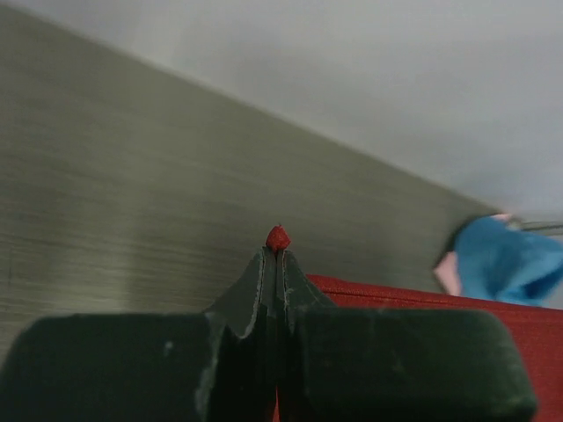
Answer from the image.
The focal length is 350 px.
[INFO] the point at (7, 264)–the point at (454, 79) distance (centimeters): 51
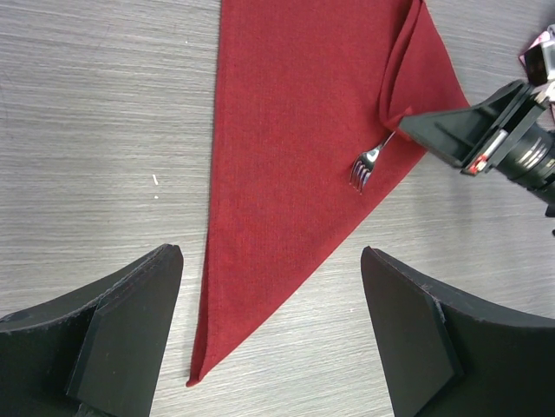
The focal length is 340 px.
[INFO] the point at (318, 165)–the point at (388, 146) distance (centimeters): 10
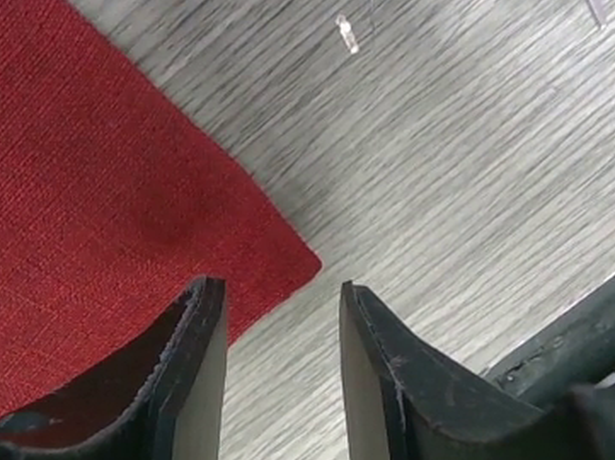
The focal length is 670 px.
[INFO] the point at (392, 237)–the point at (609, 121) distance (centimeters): 6
